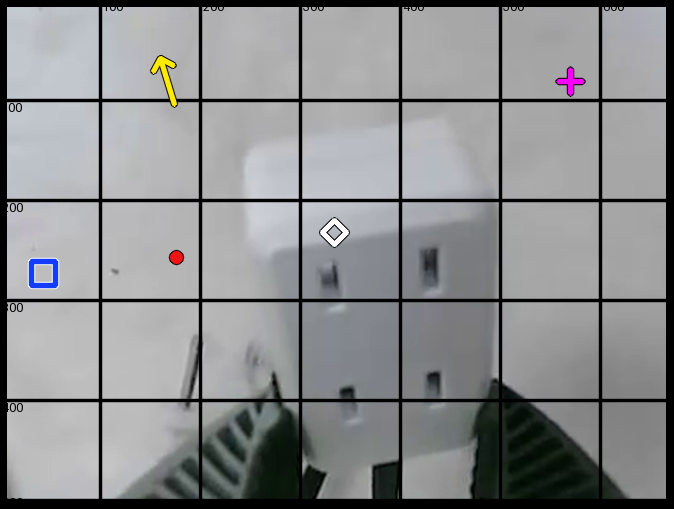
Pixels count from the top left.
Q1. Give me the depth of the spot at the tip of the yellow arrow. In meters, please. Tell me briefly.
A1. Looks like 0.163 meters.

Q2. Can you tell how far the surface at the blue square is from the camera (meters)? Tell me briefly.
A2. Somewhere near 0.180 meters.

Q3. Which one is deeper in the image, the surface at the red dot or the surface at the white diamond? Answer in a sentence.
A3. The farther one is the surface at the red dot.

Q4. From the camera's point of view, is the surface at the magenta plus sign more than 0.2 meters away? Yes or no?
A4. no

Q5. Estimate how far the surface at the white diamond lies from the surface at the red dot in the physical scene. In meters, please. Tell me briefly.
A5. Straight line: 0.080 meters.

